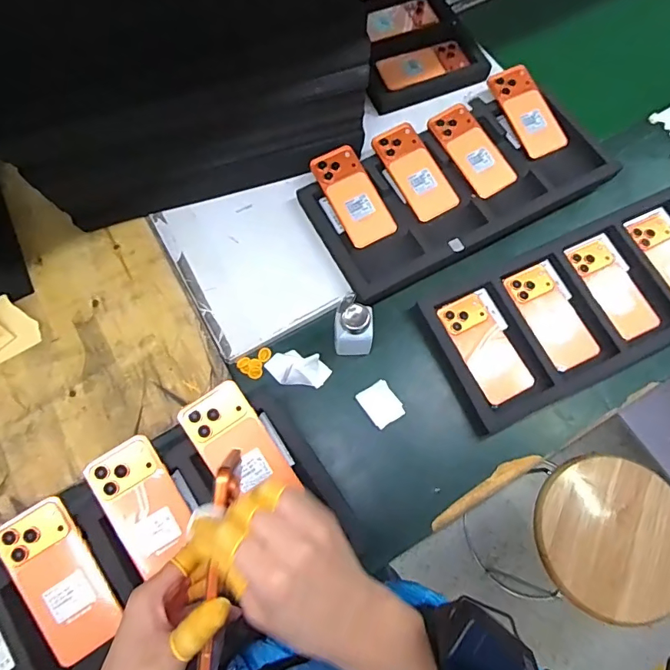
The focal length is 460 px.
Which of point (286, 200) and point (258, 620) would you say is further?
point (286, 200)

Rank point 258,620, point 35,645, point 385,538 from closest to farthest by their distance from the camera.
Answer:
point 258,620 → point 35,645 → point 385,538

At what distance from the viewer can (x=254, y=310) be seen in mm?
756

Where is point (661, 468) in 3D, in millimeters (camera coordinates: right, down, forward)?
(1012, 414, 1415)

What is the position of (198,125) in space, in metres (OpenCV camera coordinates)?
(-0.208, -0.319, 0.694)

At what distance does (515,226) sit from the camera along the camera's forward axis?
30.23 inches

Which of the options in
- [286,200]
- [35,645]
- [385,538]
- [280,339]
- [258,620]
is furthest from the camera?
[286,200]

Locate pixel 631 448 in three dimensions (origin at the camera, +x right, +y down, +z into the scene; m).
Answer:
(0.967, 0.369, 1.484)

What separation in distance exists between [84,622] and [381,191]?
716 mm

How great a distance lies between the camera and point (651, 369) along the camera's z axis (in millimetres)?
748

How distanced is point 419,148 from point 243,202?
32.3 centimetres

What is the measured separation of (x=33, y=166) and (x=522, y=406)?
0.854 m

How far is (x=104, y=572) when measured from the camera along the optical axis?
515 millimetres

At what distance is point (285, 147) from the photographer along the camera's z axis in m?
0.767

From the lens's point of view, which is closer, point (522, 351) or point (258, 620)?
point (258, 620)

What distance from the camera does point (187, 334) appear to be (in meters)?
0.735

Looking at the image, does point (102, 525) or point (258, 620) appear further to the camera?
point (102, 525)

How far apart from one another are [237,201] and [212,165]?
80 mm

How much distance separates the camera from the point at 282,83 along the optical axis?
65.0cm

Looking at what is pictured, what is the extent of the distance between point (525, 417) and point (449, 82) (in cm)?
65.6

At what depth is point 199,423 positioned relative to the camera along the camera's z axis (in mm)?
546

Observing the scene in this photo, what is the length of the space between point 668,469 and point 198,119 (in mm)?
1637

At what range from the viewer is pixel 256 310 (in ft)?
2.480
